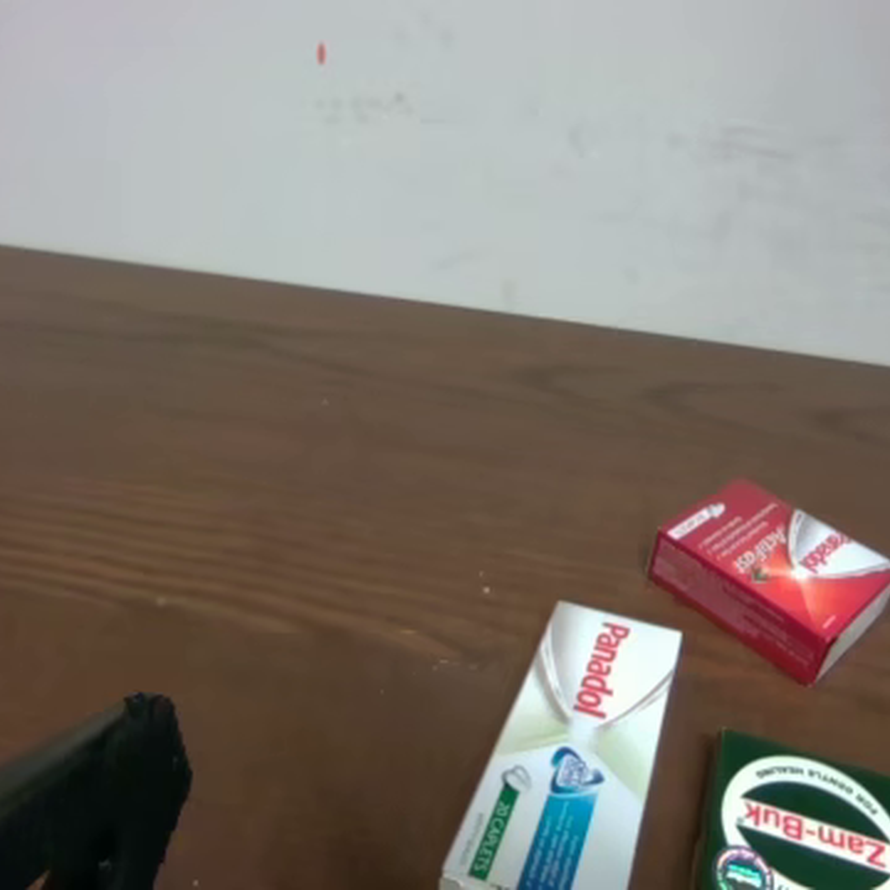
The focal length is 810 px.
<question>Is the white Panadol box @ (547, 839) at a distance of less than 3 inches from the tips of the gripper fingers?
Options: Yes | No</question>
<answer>No</answer>
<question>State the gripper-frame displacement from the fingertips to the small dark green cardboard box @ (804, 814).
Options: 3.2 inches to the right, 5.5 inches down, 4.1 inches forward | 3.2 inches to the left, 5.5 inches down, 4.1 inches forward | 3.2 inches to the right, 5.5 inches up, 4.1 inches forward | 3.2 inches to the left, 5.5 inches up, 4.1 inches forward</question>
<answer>3.2 inches to the right, 5.5 inches down, 4.1 inches forward</answer>
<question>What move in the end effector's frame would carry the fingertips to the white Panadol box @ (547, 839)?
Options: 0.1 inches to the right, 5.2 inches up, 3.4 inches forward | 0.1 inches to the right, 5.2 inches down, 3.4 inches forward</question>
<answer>0.1 inches to the right, 5.2 inches down, 3.4 inches forward</answer>
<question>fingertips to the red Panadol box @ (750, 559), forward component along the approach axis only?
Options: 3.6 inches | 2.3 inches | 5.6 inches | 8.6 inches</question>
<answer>8.6 inches</answer>
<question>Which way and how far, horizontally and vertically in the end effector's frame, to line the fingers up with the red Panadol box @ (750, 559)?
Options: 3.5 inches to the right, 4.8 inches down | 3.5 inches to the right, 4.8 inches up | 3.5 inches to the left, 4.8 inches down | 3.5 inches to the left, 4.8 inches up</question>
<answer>3.5 inches to the right, 4.8 inches down</answer>
